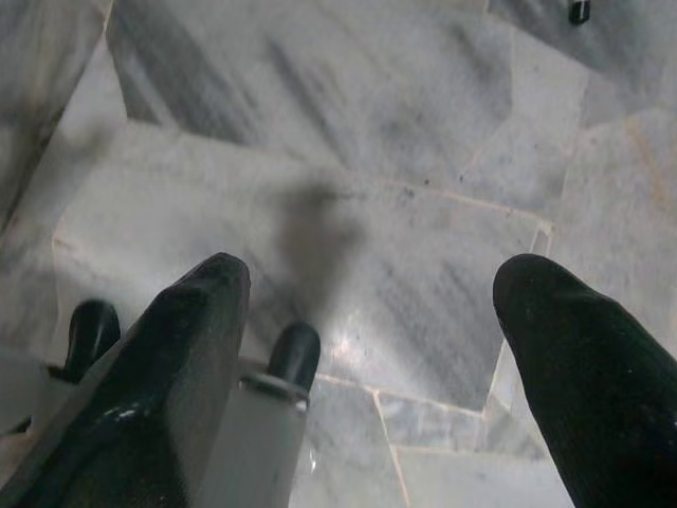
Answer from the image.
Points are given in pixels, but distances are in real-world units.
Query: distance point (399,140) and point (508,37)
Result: ~10.2 in
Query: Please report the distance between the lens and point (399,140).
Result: ~26.9 in
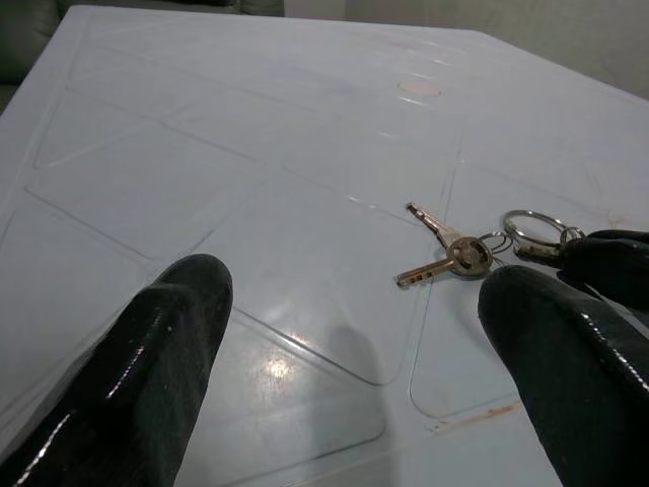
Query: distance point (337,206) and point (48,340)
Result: ~5.8 in
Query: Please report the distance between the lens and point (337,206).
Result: ~9.2 in
